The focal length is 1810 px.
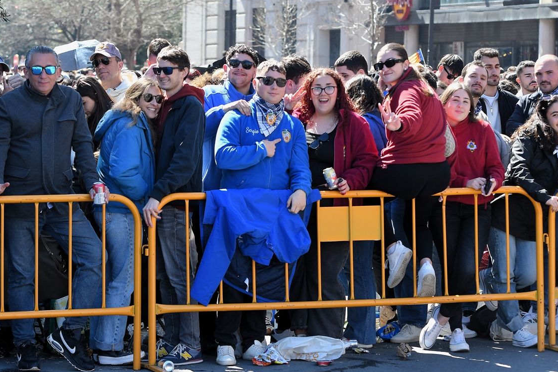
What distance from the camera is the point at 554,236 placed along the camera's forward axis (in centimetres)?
1399

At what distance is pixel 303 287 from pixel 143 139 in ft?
5.67

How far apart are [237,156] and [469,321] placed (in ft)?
10.8

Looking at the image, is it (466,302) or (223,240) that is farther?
(466,302)

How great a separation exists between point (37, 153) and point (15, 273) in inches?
33.6

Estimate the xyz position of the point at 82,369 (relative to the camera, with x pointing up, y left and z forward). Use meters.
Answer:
(-1.27, 1.36, 12.53)

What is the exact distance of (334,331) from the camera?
1364 cm

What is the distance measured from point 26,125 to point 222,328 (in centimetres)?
217

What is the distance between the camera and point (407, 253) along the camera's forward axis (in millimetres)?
13358

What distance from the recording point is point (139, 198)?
13053 millimetres

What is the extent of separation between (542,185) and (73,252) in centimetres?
388

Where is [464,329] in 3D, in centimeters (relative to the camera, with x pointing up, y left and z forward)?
(-117, -152, 1483)

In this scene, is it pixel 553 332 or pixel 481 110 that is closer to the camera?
pixel 553 332

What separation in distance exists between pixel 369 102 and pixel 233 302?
2277mm

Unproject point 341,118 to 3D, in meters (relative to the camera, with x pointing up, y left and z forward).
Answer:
(0.50, -0.47, 13.53)

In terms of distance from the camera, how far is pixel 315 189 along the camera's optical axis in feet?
43.4

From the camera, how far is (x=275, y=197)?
12961 mm

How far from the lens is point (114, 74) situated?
15.5m

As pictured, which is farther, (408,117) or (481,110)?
(481,110)

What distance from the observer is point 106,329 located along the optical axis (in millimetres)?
12953

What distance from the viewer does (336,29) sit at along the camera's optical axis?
7011 cm
